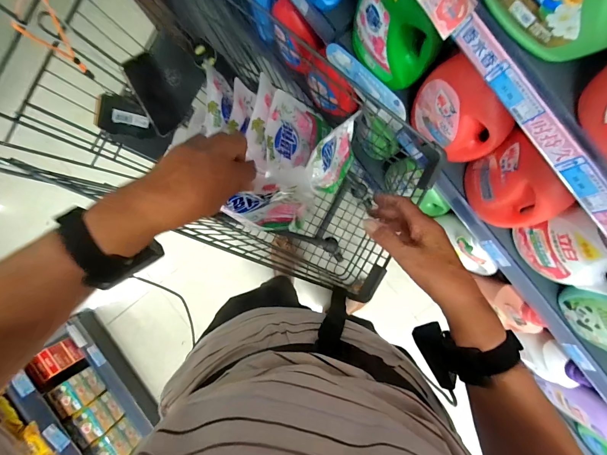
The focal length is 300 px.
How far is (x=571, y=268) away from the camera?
60.3cm

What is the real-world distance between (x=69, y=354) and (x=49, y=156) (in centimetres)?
86.3

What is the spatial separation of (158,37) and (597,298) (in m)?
1.055

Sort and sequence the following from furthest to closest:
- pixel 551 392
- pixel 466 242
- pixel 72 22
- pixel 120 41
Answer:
pixel 551 392, pixel 466 242, pixel 120 41, pixel 72 22

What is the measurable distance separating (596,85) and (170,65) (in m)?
0.738

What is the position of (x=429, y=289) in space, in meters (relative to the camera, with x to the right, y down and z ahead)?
(0.135, 0.066, 0.326)

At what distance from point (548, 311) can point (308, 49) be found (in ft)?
3.216

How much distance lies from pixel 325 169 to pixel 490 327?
0.461 metres

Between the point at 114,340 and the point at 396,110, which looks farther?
the point at 114,340

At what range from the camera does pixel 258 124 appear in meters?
0.633

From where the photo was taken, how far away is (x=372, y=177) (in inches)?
47.44

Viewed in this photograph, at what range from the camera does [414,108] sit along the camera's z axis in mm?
682

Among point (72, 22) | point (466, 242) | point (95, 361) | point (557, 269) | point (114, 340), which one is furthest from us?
point (114, 340)

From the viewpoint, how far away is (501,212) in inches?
25.94

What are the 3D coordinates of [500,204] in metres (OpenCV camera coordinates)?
(0.417, -0.049, 0.639)

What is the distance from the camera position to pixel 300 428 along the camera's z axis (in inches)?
7.41

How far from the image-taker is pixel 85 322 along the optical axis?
121.8 centimetres

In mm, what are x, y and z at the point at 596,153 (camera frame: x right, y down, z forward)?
(359, -92, 371)

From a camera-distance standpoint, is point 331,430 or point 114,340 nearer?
point 331,430

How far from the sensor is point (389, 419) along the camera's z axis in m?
0.227

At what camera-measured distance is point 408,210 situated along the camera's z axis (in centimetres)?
35.7

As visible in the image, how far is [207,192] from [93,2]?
0.479 meters

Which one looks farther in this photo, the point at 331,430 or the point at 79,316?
the point at 79,316
